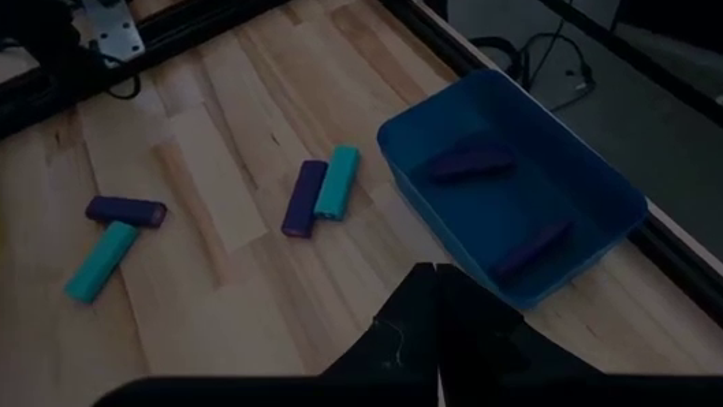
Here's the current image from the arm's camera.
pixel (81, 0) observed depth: 63.8 cm.
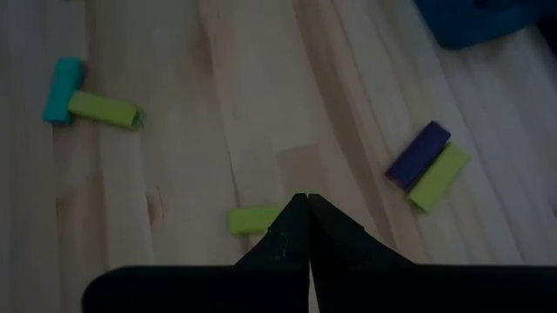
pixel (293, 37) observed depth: 33.3 cm.
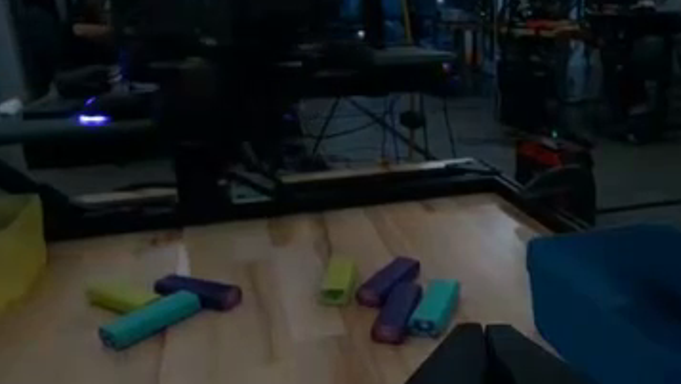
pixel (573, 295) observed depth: 38.6 cm.
